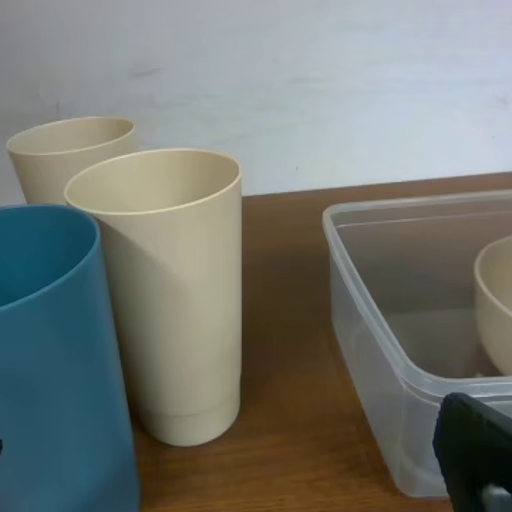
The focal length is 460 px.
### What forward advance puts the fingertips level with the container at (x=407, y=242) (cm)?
25.8

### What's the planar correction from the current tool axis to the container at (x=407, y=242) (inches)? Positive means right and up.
[5.7, -3.0]

